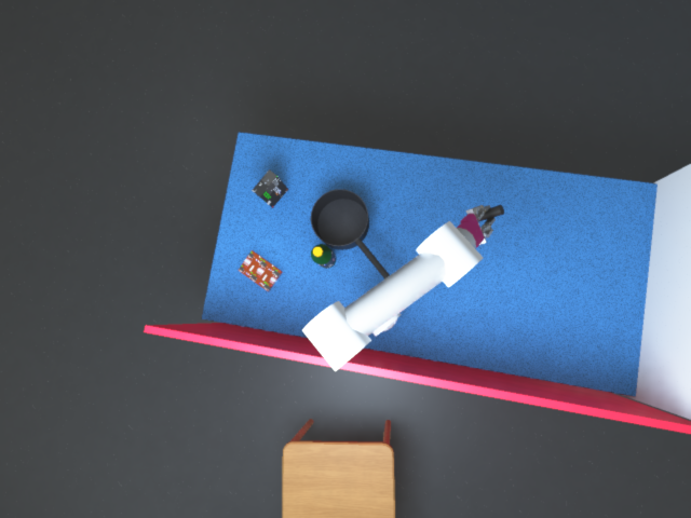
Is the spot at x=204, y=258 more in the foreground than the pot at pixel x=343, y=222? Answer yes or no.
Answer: No
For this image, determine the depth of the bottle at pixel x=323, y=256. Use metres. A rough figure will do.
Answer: Roughly 1.5m
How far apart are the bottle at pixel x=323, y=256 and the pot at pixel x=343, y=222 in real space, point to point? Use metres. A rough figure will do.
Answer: Roughly 0.2m
